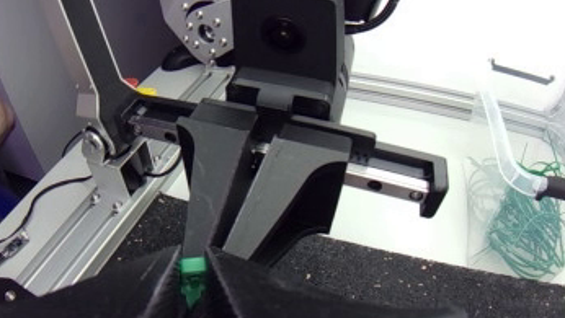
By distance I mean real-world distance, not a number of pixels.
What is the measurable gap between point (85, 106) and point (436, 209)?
0.386 m

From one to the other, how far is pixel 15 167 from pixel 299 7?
1.884 m

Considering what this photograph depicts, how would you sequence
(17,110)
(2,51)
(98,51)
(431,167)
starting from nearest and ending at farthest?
(431,167) < (98,51) < (2,51) < (17,110)

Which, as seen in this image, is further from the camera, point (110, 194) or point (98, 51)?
point (110, 194)

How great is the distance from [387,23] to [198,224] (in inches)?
24.62

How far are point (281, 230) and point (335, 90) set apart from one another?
68 millimetres

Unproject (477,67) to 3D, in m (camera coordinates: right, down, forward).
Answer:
(0.384, -0.168, 0.630)

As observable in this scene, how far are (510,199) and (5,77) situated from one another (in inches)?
61.67

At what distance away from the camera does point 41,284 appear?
0.349 m

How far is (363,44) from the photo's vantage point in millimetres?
682

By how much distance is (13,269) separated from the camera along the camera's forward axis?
15.46 inches

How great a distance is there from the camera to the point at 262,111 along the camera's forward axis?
15.8cm

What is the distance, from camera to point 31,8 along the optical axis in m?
1.150

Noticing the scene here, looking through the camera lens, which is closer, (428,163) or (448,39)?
(428,163)

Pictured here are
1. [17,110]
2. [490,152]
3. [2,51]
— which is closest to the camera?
[490,152]

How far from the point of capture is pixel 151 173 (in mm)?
478

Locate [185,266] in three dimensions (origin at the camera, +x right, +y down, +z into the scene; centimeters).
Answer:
(-2.9, 3.3, 10.7)

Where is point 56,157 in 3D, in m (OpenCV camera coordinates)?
(-1.029, -0.007, 1.478)

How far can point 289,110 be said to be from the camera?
15.5 centimetres

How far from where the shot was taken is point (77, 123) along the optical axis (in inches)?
61.25

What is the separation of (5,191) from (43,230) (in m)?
0.654

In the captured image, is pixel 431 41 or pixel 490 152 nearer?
pixel 490 152

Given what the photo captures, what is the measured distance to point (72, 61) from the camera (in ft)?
1.179
